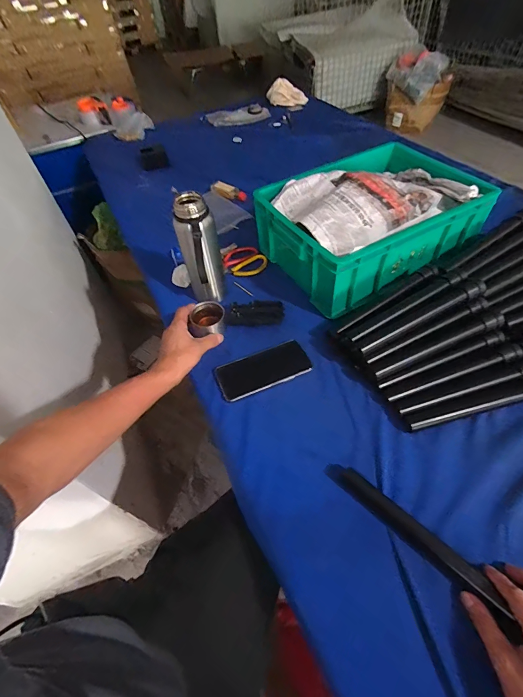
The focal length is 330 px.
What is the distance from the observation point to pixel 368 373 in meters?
0.544

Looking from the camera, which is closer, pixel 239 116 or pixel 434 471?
pixel 434 471

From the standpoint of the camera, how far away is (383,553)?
16.64 inches

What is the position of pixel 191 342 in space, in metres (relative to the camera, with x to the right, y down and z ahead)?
(-0.118, -0.010, 0.562)

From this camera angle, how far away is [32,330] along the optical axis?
2.320 ft

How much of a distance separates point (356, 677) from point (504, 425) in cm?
37.9

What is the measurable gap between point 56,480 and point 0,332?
14.30 inches

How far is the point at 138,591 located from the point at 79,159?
1617mm

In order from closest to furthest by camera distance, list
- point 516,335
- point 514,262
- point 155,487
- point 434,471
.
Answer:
point 434,471 < point 516,335 < point 514,262 < point 155,487

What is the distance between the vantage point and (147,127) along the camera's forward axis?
4.250 ft

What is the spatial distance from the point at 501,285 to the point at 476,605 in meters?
0.510

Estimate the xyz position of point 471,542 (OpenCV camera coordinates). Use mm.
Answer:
(258, 239, 410)

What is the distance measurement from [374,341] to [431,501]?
0.241m

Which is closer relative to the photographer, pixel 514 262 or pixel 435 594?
pixel 435 594

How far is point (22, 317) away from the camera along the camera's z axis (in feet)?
2.236

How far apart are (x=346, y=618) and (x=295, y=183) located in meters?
0.734

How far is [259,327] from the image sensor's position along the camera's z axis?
0.660 m

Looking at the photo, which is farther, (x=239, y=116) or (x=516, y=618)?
(x=239, y=116)

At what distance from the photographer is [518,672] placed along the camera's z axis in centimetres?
31.4

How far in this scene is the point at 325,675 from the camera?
0.374 m

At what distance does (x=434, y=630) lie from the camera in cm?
36.3

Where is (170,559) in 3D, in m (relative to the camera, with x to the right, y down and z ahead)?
(-0.131, 0.302, 0.478)

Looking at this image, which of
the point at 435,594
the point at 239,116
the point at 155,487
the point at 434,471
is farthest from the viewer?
the point at 239,116
